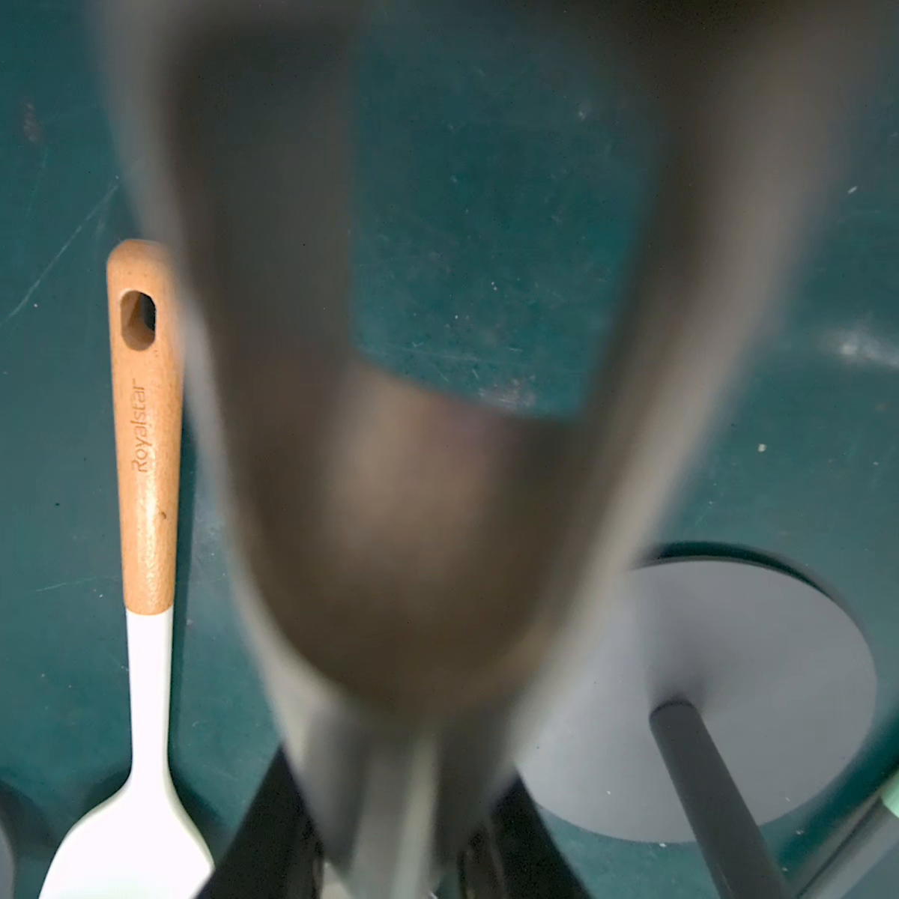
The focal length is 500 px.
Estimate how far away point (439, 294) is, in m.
0.151
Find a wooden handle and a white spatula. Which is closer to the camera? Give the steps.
Wooden handle: at (138, 273), depth: about 14.2 cm
White spatula: at (133, 850), depth: about 25.1 cm
Comparison: 14.2 < 25.1
Closer to the camera: wooden handle
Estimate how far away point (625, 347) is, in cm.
15.1
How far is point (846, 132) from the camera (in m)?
0.127
